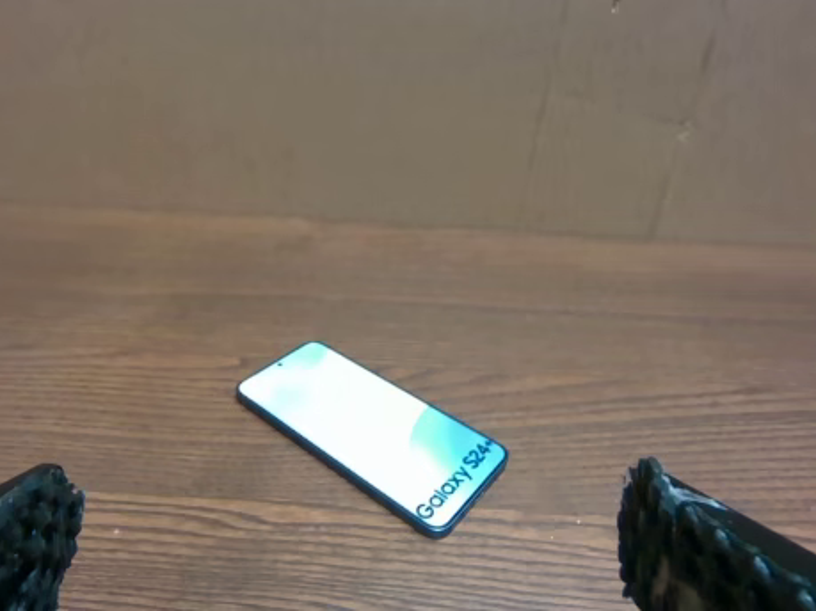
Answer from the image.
Please report the left/right offset of the phone at [420, 460] from the gripper. (in meters) Leave out the unit. Positive means right.
Answer:
+0.036
From the tips of the fingers, how far forward along the approach axis is the phone at [420, 460], in meters? Leave out the unit.
Answer:
0.178
